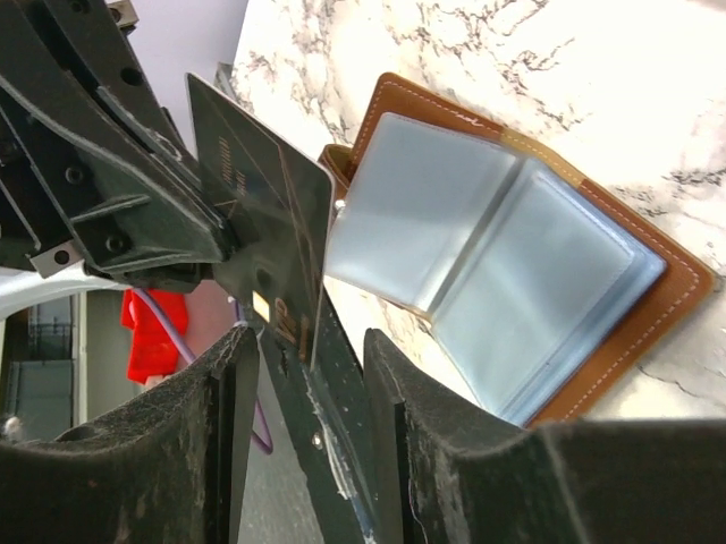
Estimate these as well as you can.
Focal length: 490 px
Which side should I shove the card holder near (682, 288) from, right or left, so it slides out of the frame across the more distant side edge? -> Right
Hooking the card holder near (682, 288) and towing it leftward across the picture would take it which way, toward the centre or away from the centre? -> Toward the centre
